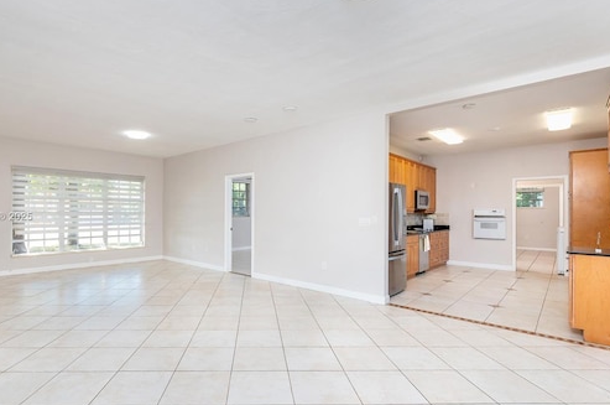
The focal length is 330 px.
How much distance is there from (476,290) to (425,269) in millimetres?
1365

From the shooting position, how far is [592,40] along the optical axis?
3019mm

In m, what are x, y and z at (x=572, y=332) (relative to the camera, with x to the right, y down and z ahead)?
(2.76, 1.37, 3.69)

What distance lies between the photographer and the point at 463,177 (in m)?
8.31

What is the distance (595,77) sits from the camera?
12.6 ft

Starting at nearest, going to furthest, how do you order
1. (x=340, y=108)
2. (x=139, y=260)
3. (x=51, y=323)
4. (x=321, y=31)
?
(x=321, y=31), (x=51, y=323), (x=340, y=108), (x=139, y=260)

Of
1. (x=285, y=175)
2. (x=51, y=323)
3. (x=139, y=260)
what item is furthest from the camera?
(x=139, y=260)

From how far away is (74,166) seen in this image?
6.51 metres

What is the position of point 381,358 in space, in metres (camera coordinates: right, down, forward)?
(0.64, 1.35, 2.84)

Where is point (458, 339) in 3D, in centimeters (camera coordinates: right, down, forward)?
(149, 136, 334)

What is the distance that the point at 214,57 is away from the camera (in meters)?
2.96

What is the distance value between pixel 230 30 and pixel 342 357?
2834 millimetres

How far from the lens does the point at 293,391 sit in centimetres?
222

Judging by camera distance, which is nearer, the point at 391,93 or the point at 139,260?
the point at 391,93

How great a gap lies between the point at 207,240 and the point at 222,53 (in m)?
4.76

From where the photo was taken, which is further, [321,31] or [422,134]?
[422,134]

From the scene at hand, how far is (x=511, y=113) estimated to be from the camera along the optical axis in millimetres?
5078

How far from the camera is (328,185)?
512 cm

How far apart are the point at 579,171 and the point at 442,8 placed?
18.2 feet

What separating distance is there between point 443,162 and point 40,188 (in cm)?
912

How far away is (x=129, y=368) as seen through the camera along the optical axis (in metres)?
2.41

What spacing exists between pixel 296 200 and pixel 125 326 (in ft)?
10.3

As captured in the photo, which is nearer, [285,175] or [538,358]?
[538,358]
